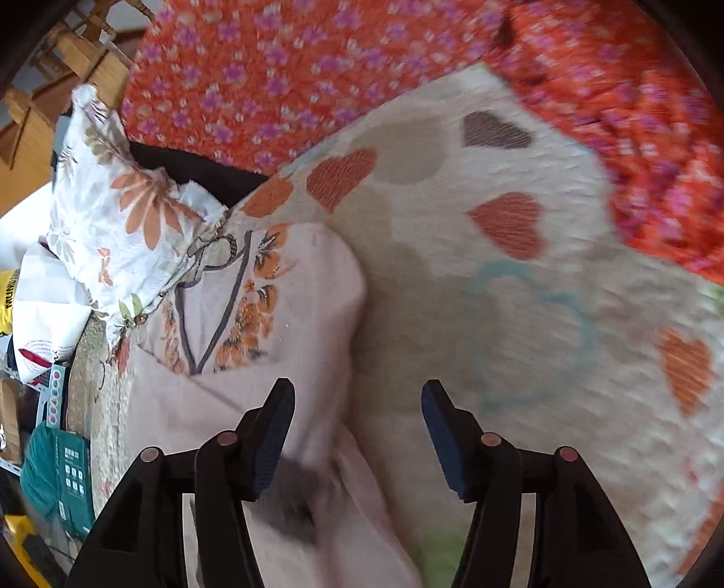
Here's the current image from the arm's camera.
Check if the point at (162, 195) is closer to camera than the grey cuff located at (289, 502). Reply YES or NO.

NO

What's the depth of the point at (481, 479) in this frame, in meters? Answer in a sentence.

Seen from the camera, the point at (481, 479) lies at a depth of 0.061 metres.

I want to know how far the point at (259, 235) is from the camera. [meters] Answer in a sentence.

The camera sees the point at (259, 235) at a depth of 0.291 metres.

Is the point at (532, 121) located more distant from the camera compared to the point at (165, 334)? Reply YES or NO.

NO

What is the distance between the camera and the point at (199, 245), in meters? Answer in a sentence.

The point at (199, 245) is at a depth of 0.365 metres.

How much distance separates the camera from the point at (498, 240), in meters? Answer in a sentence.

In camera coordinates, the point at (498, 240) has a depth of 0.174 metres.

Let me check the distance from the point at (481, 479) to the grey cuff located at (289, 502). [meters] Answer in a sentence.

Between the point at (481, 479) and the grey cuff located at (289, 502), the distance is 0.130 metres.

